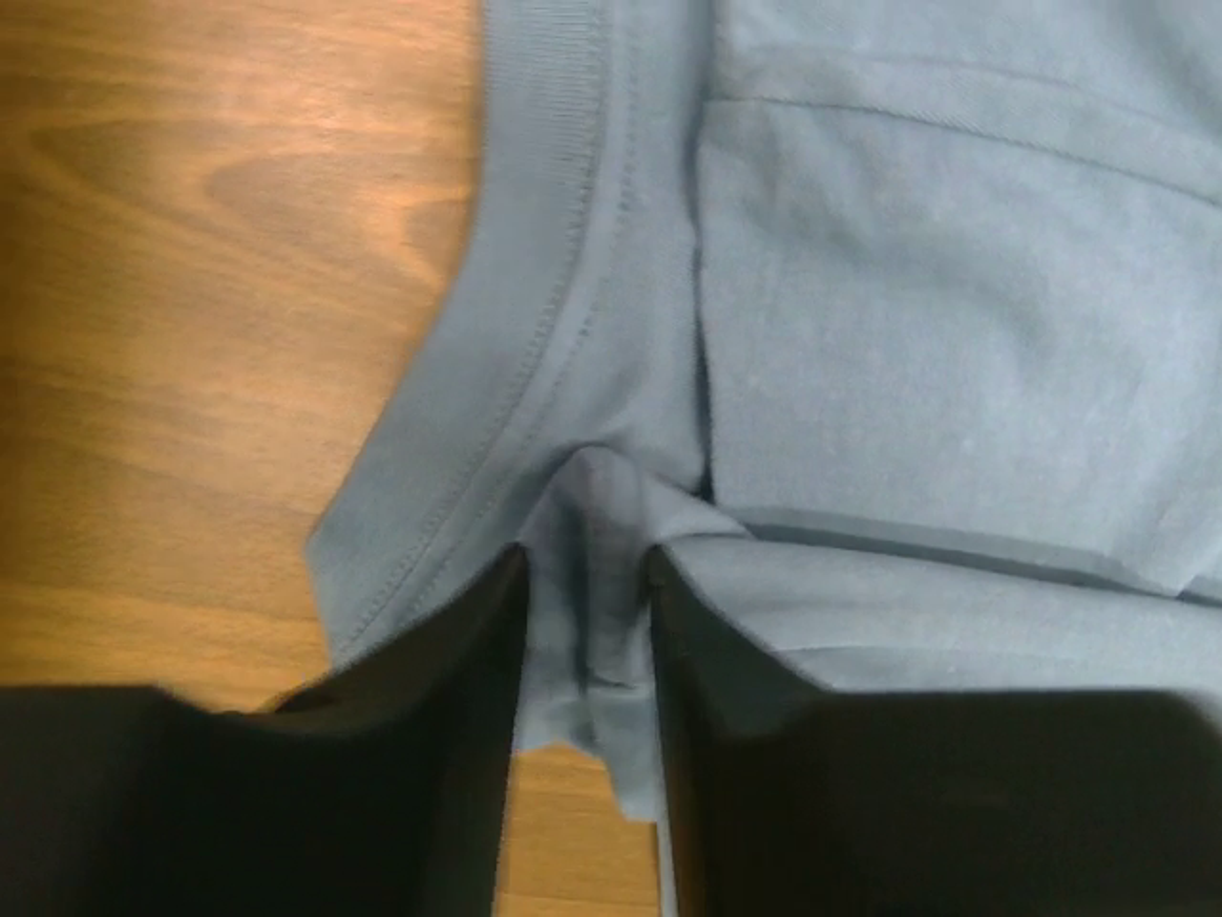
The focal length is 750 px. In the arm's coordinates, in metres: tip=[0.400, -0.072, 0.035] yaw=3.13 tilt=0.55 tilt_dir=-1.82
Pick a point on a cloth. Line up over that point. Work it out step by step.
Cloth: pixel (833, 306)
Spot straight below the gripper: (581, 550)
Gap right in the picture ≈ 0.052 m
Gap up in the picture ≈ 0.048 m
Picture right, in the arm's axes = (cos(yaw), sin(yaw)) = (cos(3.13), sin(3.13)) = (-1.000, 0.012)
Picture up, in the arm's axes = (-sin(yaw), cos(yaw)) = (-0.012, -1.000)
Move = gap right * picture right + gap up * picture up = 0.052 * (-1.000, 0.012) + 0.048 * (-0.012, -1.000) = (-0.053, -0.047) m
Target = tip + move = (0.400, -0.072) + (-0.053, -0.047) = (0.347, -0.119) m
Distance to move = sqrt((-0.053)^2 + (-0.047)^2) = 0.071 m
Lined up before moving (within 0.02 m)? 0.071 >= 0.02, so no
